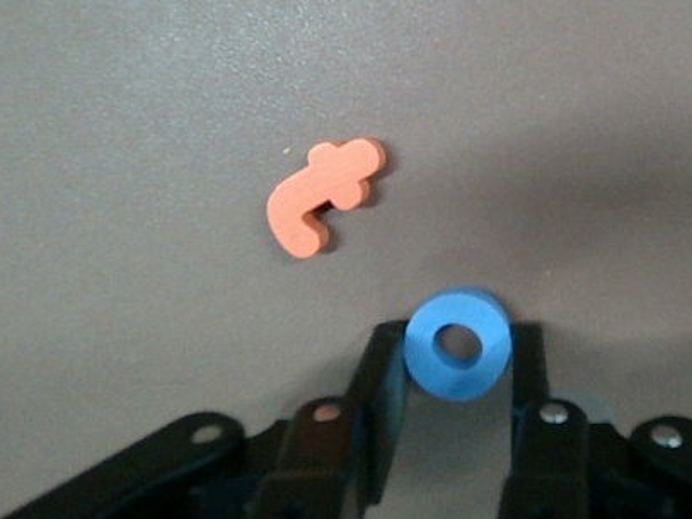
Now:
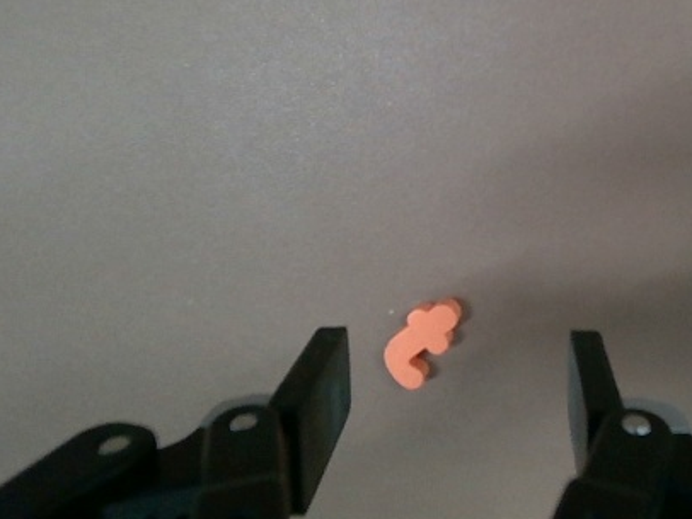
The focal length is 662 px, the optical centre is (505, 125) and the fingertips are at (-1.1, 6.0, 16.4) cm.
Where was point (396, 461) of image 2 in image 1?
[263, 365]
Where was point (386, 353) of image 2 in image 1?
[270, 201]
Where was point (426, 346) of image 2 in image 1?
[330, 197]
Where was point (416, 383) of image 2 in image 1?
[308, 252]
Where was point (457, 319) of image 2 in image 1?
[378, 165]
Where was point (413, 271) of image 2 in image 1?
[325, 95]
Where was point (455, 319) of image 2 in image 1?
[376, 163]
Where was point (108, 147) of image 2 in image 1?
out of view
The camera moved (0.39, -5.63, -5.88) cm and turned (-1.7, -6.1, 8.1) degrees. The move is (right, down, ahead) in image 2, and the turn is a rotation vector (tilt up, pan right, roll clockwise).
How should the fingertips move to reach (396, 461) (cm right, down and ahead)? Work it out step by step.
Match in image 1: (263, 365)
Lens distortion: small
With the camera's turn undone = (263, 365) rotated by (1.7, 6.1, -8.1) degrees = (375, 362)
Disparity in y = 362 − 461 = -99 px
Pixels from centre = 362 − 125 = 237 px
Depth = (focal length × move down − pixels from centre × move ahead) ÷ disparity = (662 × (-5.63) − 237 × (-5.88)) ÷ (-99) = (-3727.06 − (-1393.56)) ÷ (-99) = -2333.5 ÷ (-99) = 23.6 cm
Right of the camera = (x − centre x) × depth ÷ focal length = (396 − 505) × 23.6 ÷ 662 = -3.9 cm
Down from the camera = (y − centre y) × depth ÷ focal length = (461 − 125) × 23.6 ÷ 662 = 12.0 cm
From the fingertips = (right, down, depth) − fingertips = (-3.9, 12.0, 23.6) − (-1.1, 6.0, 16.4) = (-2.8, 6.0, 7.2) cm
Between the fingers? no
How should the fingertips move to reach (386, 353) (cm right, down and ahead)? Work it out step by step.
Match in image 1: (270, 201)
Lens distortion: small
With the camera's turn undone = (270, 201) rotated by (1.7, 6.1, -8.1) degrees = (358, 206)
Disparity in y = 206 − 353 = -147 px
Pixels from centre = 206 − 125 = 81 px
Depth = (focal length × move down − pixels from centre × move ahead) ÷ disparity = (662 × (-5.63) − 81 × (-5.88)) ÷ (-147) = (-3727.06 − (-476.28)) ÷ (-147) = -3250.78 ÷ (-147) = 22.1 cm
Right of the camera = (x − centre x) × depth ÷ focal length = (386 − 505) × 22.1 ÷ 662 = -4.0 cm
Down from the camera = (y − centre y) × depth ÷ focal length = (353 − 125) × 22.1 ÷ 662 = 7.6 cm
From the fingertips = (right, down, depth) − fingertips = (-4.0, 7.6, 22.1) − (-1.1, 6.0, 16.4) = (-2.9, 1.6, 5.7) cm
Between the fingers? no
